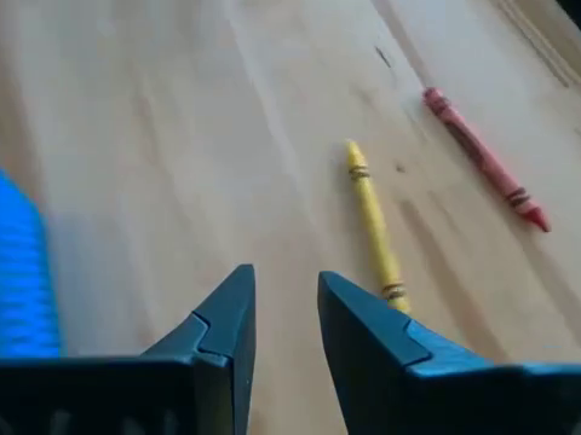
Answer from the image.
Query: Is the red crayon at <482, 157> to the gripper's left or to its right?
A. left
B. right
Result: B.
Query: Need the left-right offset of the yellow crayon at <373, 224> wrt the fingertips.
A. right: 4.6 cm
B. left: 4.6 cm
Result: A.
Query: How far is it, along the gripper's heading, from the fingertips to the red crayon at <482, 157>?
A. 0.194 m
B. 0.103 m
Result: B.
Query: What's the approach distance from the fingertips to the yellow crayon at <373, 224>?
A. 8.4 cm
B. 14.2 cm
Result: A.
